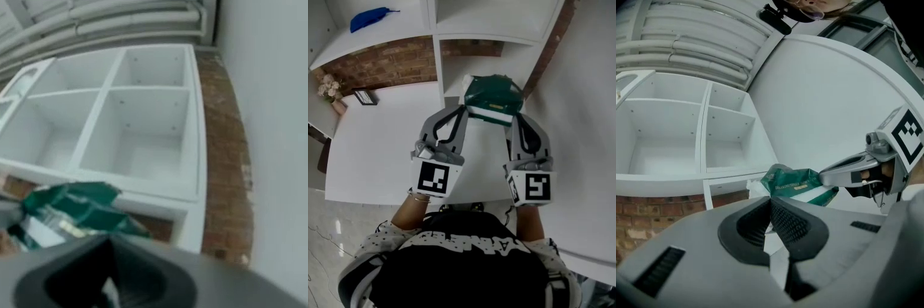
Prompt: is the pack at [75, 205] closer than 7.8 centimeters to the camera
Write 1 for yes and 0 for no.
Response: 0

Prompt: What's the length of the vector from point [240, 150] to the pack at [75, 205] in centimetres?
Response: 75.3 centimeters

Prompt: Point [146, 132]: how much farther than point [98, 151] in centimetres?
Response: 21.6 centimeters

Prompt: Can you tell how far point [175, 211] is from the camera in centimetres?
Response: 32.2 centimeters

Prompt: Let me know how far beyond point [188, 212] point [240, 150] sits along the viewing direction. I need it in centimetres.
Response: 41.5 centimeters

